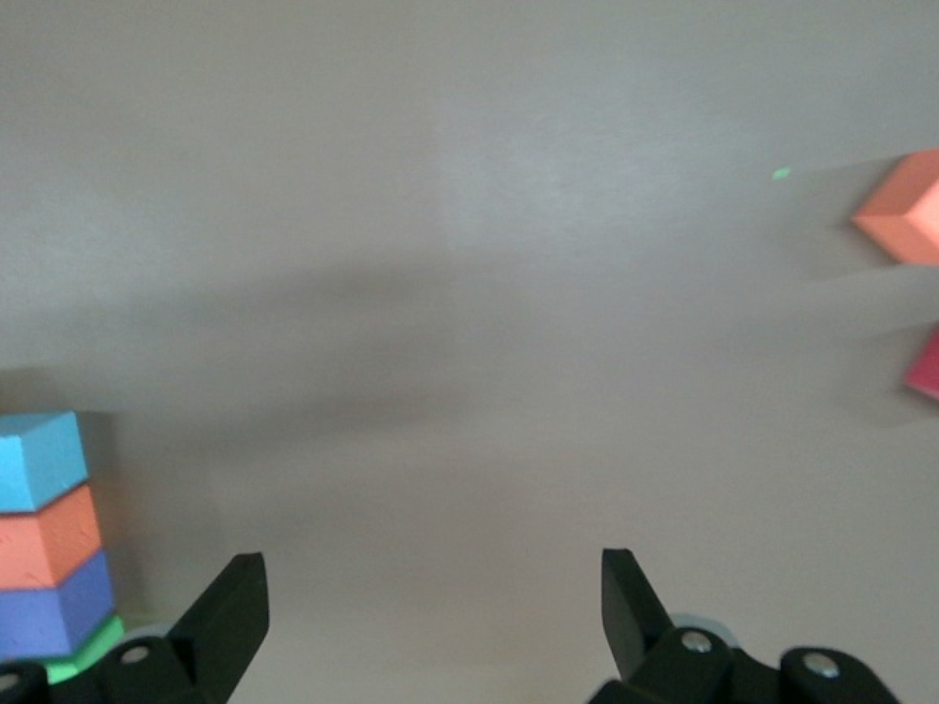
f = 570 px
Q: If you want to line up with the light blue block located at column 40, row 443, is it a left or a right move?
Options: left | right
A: left
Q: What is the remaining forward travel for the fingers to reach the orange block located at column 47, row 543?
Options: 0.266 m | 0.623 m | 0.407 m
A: 0.266 m
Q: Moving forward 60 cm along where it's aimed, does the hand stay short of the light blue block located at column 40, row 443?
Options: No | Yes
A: No
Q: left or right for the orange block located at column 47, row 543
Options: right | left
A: left
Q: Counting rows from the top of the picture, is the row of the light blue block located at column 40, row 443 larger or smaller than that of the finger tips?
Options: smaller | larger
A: smaller
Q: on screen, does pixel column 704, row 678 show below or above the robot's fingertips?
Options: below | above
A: below
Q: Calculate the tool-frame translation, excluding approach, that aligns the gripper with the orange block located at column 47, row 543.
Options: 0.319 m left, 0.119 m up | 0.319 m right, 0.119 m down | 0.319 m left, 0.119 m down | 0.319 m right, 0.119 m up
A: 0.319 m left, 0.119 m down
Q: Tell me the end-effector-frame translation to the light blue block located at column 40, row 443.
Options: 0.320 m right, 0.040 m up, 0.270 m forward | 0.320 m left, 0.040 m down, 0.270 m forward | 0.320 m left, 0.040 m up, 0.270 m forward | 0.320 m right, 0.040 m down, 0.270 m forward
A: 0.320 m left, 0.040 m down, 0.270 m forward
